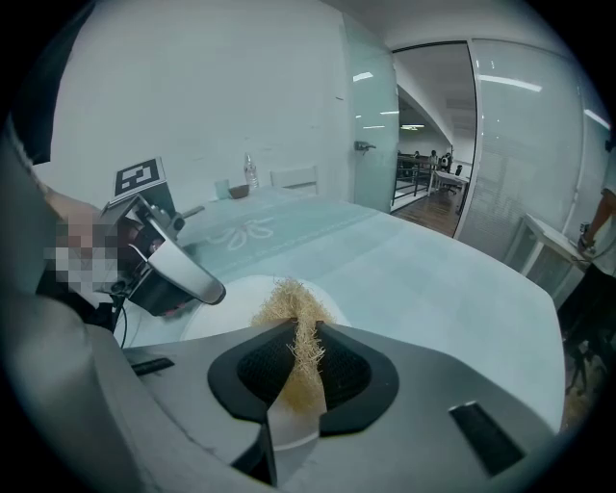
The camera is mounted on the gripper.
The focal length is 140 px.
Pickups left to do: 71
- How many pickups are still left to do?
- 71 pickups
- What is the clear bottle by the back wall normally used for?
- It is normally used for holding a drink such as water.
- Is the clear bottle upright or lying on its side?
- It is upright.
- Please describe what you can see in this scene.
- A gripper reaches over a table with a pale green and white surface, with a pile of thin, tan, straw-like strands in front of it. Another hand-held device with a black and white square marker is on the left, and a clear bottle stands near the far side of the table. Behind are white walls, frosted glass panels and a doorway to another room with desks.
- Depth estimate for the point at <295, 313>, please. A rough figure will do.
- Around 104 millimeters.
